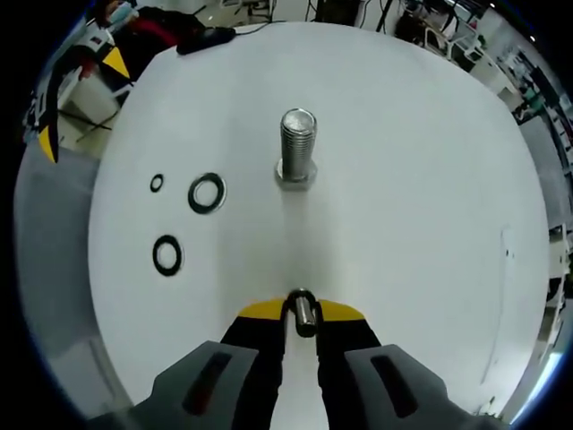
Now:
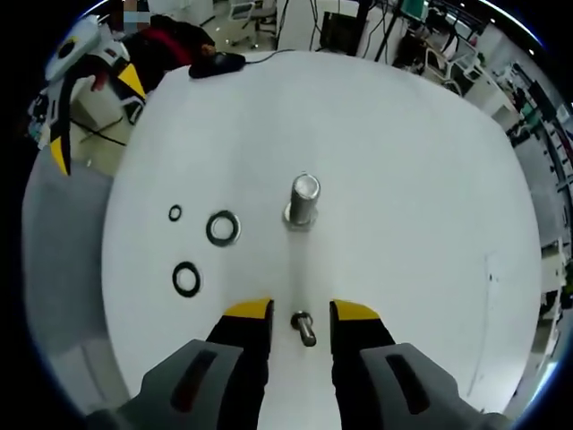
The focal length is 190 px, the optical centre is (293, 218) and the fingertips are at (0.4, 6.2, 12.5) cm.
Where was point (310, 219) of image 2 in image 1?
[307, 175]
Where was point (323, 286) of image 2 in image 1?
[327, 256]
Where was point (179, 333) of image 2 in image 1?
[163, 319]
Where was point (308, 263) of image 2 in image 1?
[307, 229]
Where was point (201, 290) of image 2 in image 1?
[183, 267]
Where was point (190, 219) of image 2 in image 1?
[171, 188]
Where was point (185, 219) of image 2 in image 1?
[166, 188]
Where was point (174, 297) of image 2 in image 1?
[155, 278]
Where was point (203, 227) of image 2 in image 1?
[185, 193]
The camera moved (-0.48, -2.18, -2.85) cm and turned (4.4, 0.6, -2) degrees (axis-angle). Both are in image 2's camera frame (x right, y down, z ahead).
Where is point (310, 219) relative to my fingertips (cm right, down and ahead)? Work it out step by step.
In image 1: (307, 175)
Lens distortion: small
With the camera's turn undone = (307, 175) rotated by (-4.4, -0.6, 2) degrees = (306, 191)
Disparity in y = 191 - 219 = -28 px
Pixels from centre = 191 - 218 = -27 px
Depth = (focal length * move down - pixels from centre * move ahead) / disparity = (190 * (-2.18) - (-27) * (-2.85)) / (-28) = (-414.2 - 76.95) / (-28) = -491.15 / (-28) = 17.5 cm
Right of the camera = (x - centre x) * depth / focal length = (310 - 293) * 17.5 / 190 = 1.6 cm
Down from the camera = (y - centre y) * depth / focal length = (219 - 218) * 17.5 / 190 = 0.1 cm
Offset = (right, down, depth) - fingertips = (1.6, 0.1, 17.5) - (0.4, 6.2, 12.5) = (1.2, -6.1, 5.0) cm
Would closing now pinch that exact spot? no
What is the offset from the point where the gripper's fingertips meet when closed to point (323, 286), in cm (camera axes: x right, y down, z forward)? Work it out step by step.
In image 1: (327, 256)
Lens distortion: too large to triangulate
Depth ~ 16.4 cm
Right of the camera ~ 2.8 cm
Down from the camera ~ 6.2 cm
Offset = (right, down, depth) - fingertips = (2.8, 6.2, 16.4) - (0.4, 6.2, 12.5) = (2.4, 0.0, 3.9) cm
Would closing now pinch that exact spot? no
